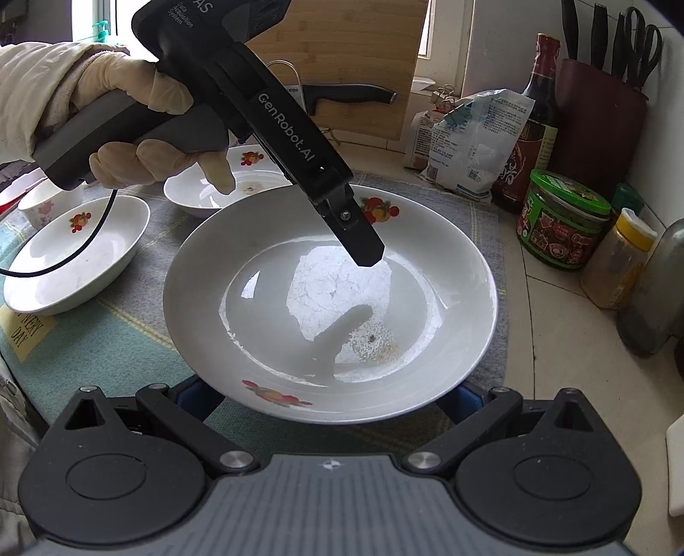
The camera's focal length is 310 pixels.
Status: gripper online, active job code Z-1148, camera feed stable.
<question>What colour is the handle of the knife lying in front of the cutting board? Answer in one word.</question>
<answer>Black</answer>
<question>Distance of the tiled counter at column 547, row 308 from the lens? Answer in a sentence.</question>
<answer>Along the camera's viewing axis, the tiled counter at column 547, row 308 is 23.6 centimeters out.</answer>
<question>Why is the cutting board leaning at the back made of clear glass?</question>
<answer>It isn't glass; it looks wooden.</answer>
<question>What is the depth value of the surface at column 381, row 86? Answer in a sentence.</question>
<answer>The camera is separated from the surface at column 381, row 86 by 36.0 centimeters.</answer>
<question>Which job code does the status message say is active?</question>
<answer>The active job code is Z-1148.</answer>
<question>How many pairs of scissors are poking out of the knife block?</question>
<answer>There is one pair of scissors in the knife block.</answer>
<question>Compare the depth of the spot at column 128, row 342 and the shallow dish at column 98, row 261. Which is farther? Answer in a sentence.</question>
<answer>Looking at the spot at column 128, row 342 and the shallow dish at column 98, row 261, the one further back is the shallow dish.</answer>
